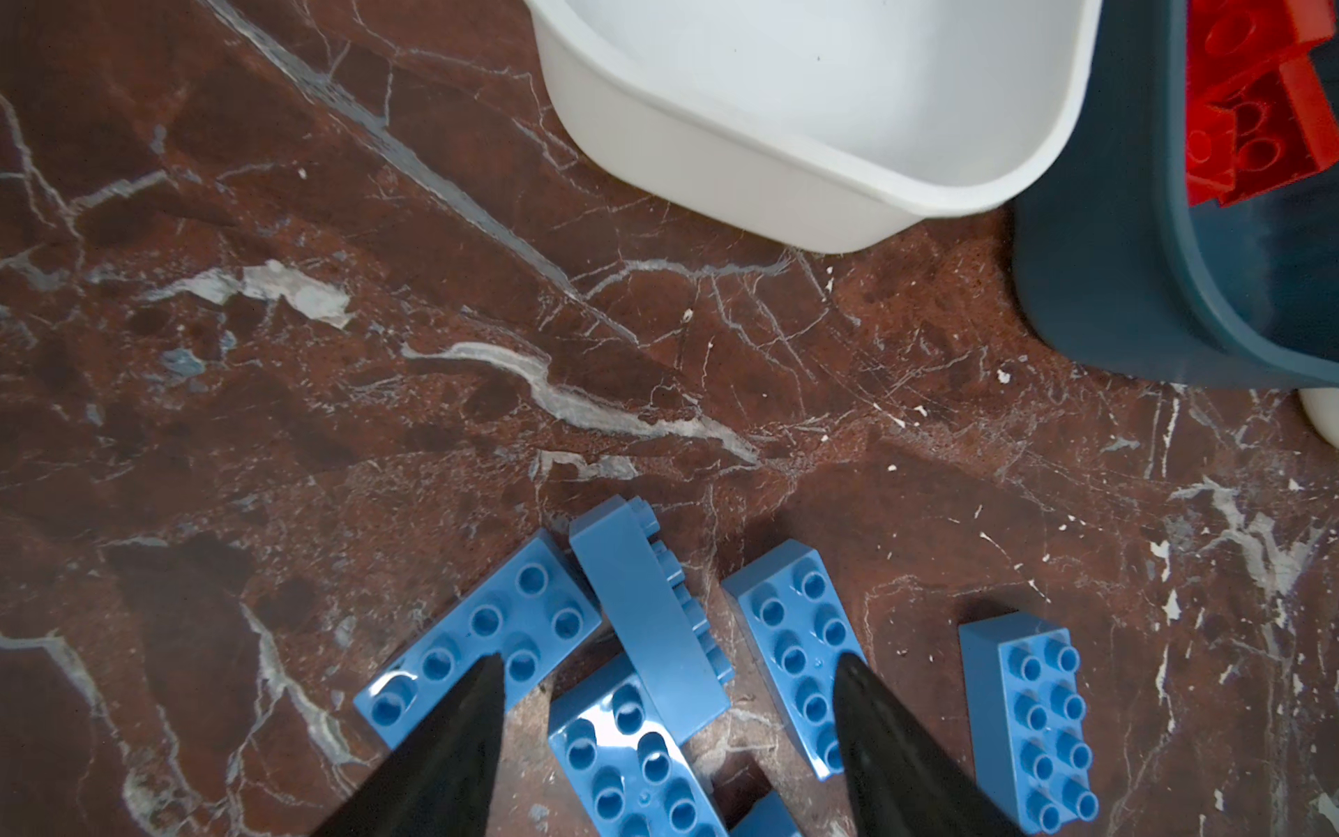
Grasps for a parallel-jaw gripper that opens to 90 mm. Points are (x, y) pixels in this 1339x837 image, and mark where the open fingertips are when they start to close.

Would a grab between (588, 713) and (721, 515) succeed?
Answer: Yes

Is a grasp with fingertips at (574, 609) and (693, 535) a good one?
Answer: Yes

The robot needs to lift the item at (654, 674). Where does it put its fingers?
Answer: [[584, 635], [706, 555]]

